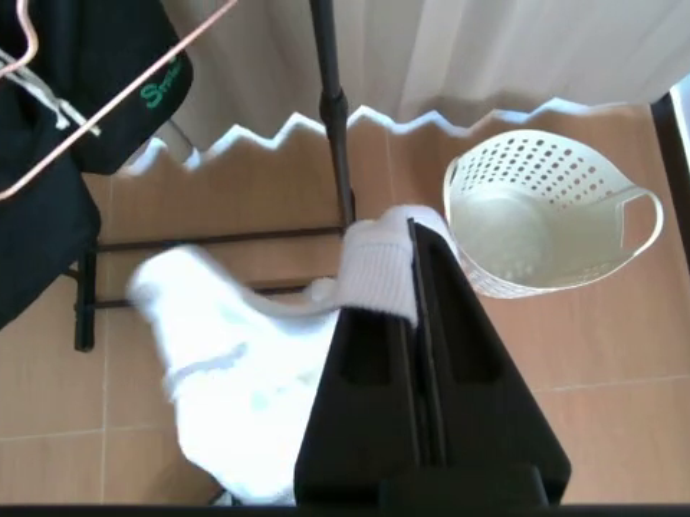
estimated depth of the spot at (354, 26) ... 1.06m
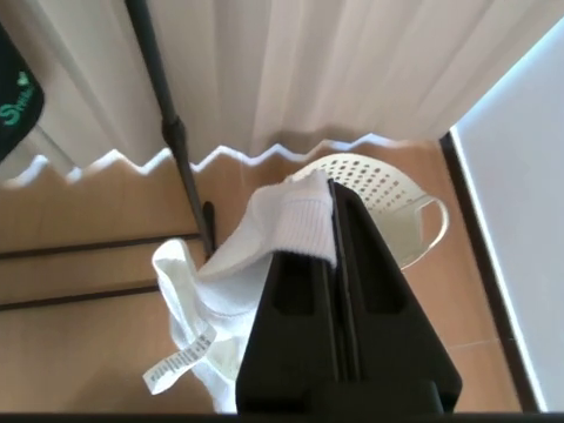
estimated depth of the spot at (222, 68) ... 1.10m
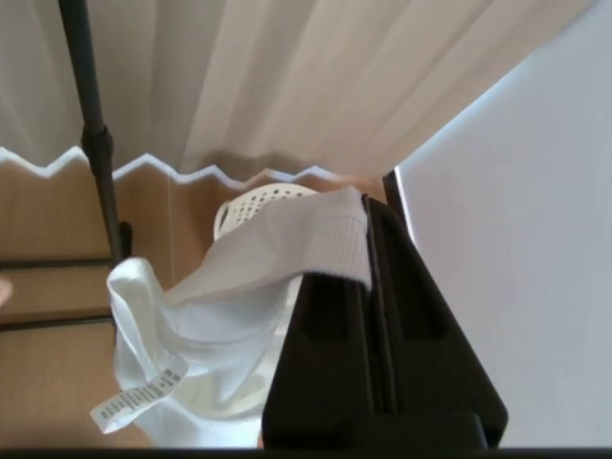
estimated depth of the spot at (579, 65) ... 0.97m
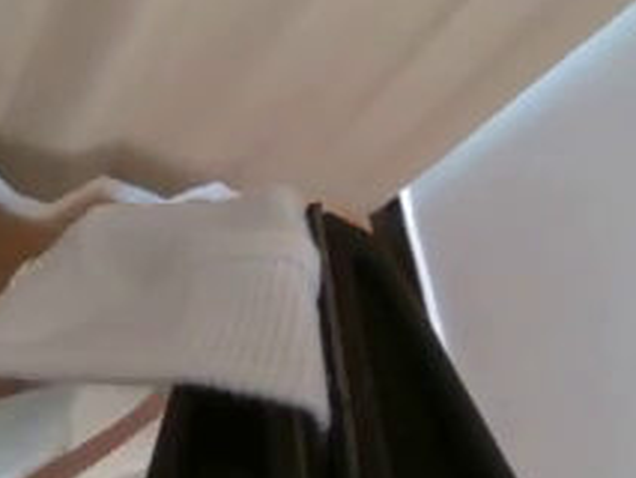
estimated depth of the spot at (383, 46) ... 1.30m
